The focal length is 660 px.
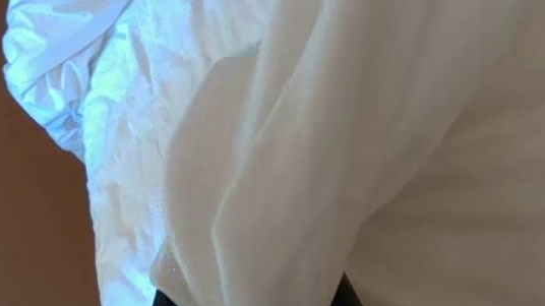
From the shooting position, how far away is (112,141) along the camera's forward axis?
104.9cm

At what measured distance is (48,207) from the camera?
2000 millimetres

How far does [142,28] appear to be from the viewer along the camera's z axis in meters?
1.051

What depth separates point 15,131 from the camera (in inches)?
81.85

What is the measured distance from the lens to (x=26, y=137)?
210.2 centimetres

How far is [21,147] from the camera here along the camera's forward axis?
6.742 feet

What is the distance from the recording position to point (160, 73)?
991 millimetres

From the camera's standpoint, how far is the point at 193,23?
95.3 centimetres

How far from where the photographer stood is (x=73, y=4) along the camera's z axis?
1.067 metres
